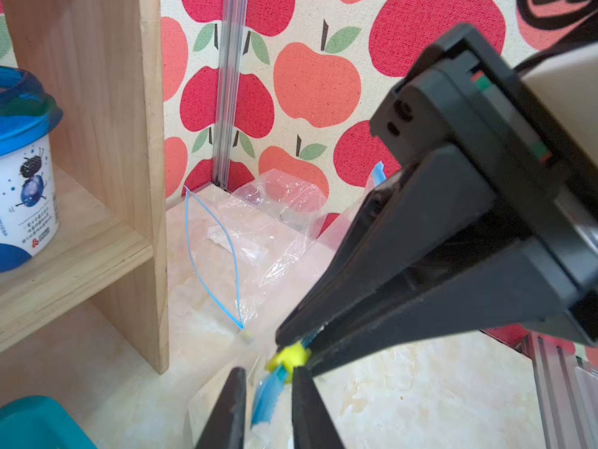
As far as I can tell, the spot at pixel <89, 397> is 33.7 cm from the camera.
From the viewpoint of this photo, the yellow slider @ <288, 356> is 10.5 cm away.
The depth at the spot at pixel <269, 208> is 66.5 cm.
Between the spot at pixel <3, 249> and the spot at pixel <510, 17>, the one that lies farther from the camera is the spot at pixel <510, 17>.
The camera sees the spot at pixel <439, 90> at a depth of 8.3 cm.
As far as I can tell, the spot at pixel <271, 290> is 52.7 cm from the camera.
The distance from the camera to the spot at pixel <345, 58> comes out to 53.4 cm.
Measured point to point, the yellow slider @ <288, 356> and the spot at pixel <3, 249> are 21.3 cm apart.
